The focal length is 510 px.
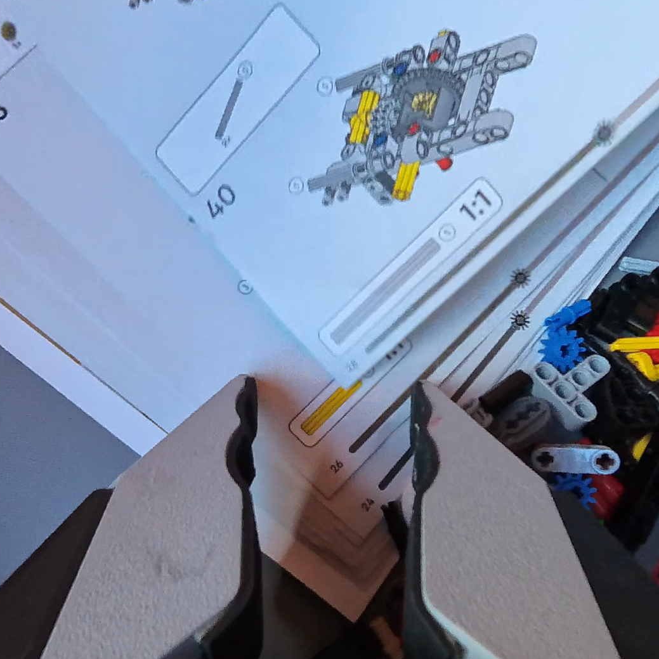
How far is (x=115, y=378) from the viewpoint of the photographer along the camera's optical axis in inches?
5.96

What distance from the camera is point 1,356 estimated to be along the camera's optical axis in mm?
151

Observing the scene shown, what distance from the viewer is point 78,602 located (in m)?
0.07

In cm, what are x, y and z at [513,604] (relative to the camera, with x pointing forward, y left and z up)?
(6.5, -2.6, -4.0)

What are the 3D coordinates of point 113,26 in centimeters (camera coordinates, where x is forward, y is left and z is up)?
(18.3, 6.7, 8.9)

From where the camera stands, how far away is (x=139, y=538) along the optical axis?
77mm

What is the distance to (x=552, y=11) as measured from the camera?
16.1cm

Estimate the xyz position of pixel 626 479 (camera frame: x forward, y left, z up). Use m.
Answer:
(0.147, -0.089, -0.048)

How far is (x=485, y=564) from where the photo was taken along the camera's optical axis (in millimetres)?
72

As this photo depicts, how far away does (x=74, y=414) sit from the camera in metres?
0.15

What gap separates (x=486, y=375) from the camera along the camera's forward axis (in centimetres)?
16.1

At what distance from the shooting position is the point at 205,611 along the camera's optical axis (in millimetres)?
64
